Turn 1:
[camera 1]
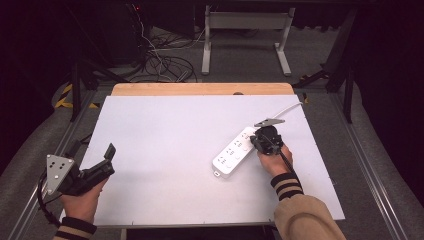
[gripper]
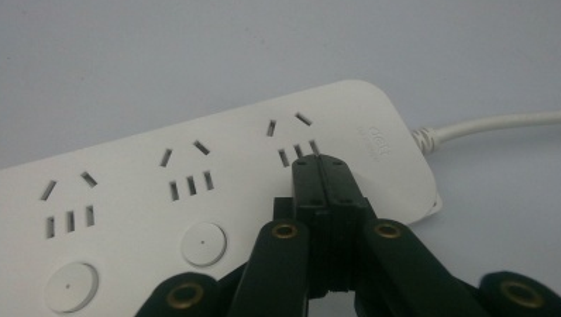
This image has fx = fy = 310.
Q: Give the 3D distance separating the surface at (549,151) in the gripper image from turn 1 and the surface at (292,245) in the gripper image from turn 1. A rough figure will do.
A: ~18 cm
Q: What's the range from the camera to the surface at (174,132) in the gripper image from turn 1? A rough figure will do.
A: ~13 cm
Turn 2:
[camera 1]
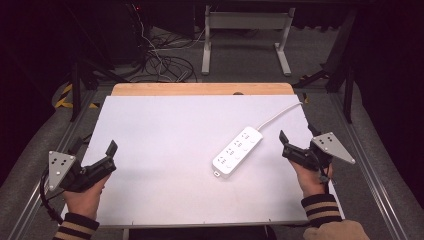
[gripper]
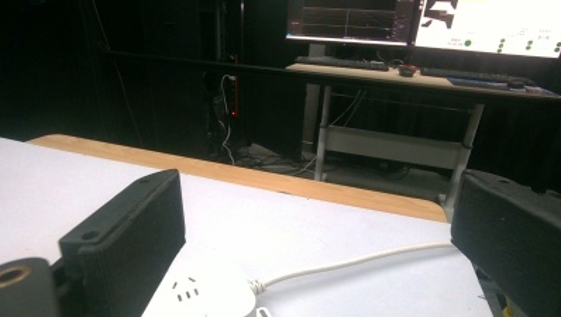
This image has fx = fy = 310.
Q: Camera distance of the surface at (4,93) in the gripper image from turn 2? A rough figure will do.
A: ~113 cm
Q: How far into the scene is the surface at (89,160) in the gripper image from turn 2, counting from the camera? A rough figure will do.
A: ~51 cm
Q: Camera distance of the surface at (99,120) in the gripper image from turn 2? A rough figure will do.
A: ~145 cm
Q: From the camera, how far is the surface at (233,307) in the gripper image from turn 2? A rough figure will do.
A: ~23 cm
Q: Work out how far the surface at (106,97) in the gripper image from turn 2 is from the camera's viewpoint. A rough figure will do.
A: ~145 cm
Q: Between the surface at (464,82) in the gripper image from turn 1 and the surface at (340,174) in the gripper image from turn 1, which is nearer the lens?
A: the surface at (340,174) in the gripper image from turn 1
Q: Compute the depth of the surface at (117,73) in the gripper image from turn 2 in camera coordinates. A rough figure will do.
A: ~149 cm
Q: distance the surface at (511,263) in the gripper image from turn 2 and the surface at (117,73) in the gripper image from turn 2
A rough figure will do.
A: ~170 cm
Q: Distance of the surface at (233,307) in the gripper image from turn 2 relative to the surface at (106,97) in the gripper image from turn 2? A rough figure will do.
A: ~151 cm
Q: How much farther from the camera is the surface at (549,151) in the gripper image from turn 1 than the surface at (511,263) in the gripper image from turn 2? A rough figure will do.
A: 9 cm
